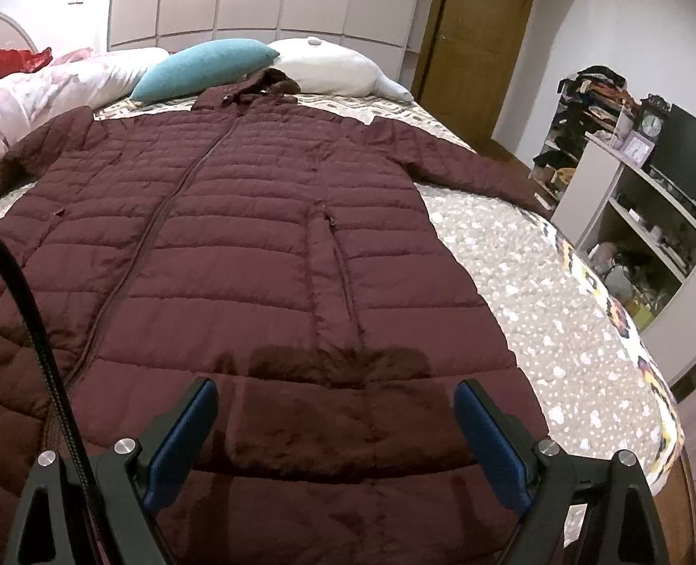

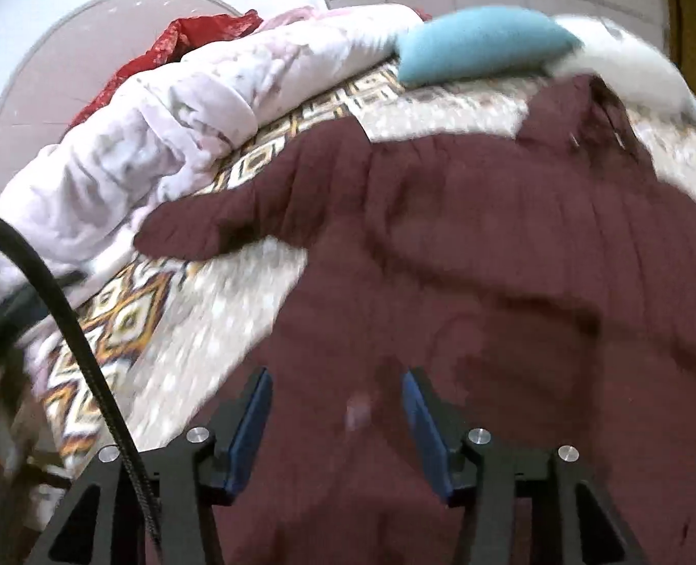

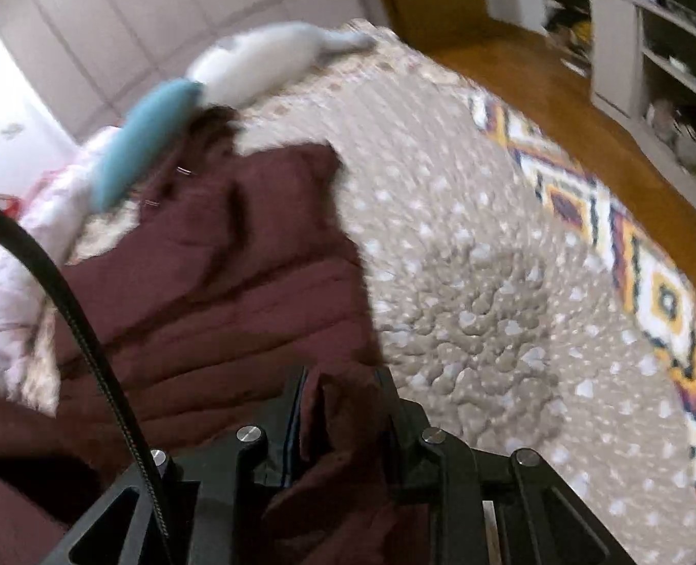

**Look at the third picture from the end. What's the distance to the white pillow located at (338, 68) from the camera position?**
77.0 cm.

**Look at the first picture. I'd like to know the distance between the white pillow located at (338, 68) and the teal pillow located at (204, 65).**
38.2 cm.

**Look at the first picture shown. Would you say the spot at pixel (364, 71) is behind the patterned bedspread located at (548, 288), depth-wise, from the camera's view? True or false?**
True.

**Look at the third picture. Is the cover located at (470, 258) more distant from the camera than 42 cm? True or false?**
False.

